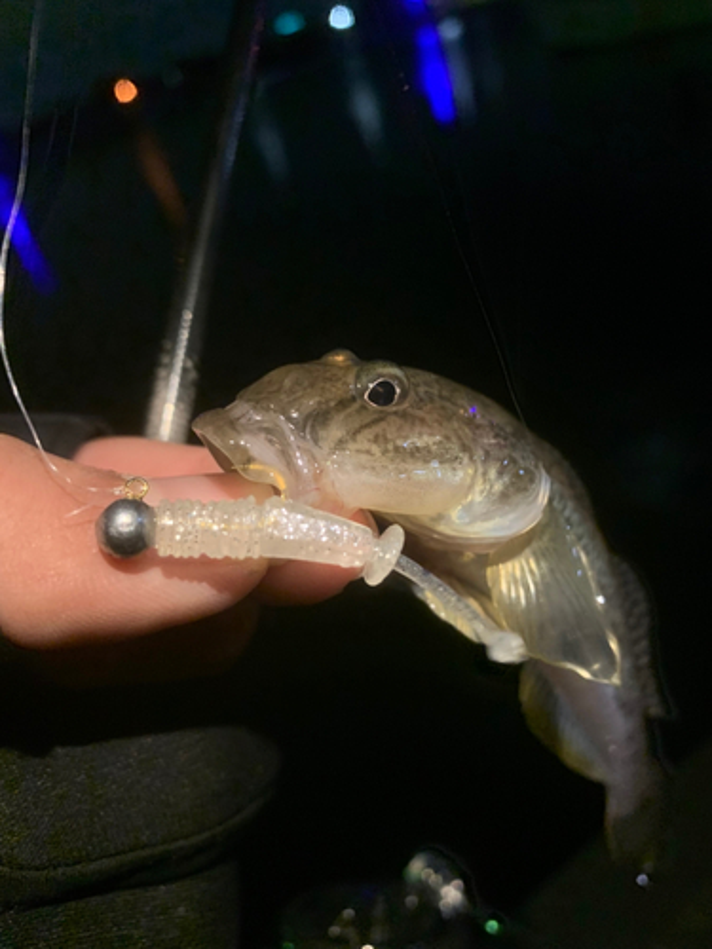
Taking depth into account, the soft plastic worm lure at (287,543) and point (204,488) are 15 millimeters apart.
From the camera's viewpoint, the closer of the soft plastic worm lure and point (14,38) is the soft plastic worm lure.
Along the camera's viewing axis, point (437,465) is 82 millimeters out.
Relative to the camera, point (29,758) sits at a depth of 88 millimeters.
